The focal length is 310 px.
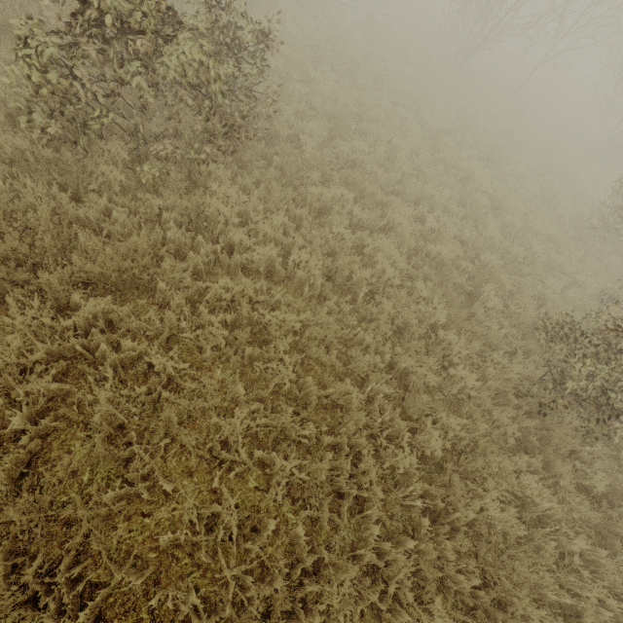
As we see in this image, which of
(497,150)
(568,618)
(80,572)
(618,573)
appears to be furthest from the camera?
(497,150)

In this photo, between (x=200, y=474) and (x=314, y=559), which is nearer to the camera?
(x=314, y=559)

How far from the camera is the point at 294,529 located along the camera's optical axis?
324 centimetres

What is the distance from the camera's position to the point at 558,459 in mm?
4836

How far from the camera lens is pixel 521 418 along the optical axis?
521 cm

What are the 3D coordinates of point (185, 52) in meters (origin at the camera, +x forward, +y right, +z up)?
(4.19, -1.70, 3.49)

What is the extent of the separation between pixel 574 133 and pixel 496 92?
5.84m

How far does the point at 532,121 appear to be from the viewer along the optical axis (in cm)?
1645

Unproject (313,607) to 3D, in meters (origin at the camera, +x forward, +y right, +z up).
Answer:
(2.78, 0.02, -2.65)

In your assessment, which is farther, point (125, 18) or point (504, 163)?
point (504, 163)

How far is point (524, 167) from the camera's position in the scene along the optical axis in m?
11.6

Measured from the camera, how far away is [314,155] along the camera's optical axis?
646 cm

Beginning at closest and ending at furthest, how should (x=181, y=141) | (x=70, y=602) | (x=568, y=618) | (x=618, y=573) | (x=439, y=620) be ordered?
(x=70, y=602)
(x=439, y=620)
(x=568, y=618)
(x=618, y=573)
(x=181, y=141)

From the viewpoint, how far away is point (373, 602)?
3.10 metres

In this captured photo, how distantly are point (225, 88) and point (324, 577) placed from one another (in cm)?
671

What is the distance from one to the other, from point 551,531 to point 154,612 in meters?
5.21

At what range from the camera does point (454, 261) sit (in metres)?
7.23

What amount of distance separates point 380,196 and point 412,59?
13.1 m

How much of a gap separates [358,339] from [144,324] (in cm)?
304

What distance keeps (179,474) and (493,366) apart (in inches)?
204

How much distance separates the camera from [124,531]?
294 centimetres

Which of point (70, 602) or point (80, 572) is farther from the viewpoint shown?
point (80, 572)

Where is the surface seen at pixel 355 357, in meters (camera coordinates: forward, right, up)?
(4.68, 0.67, -0.69)
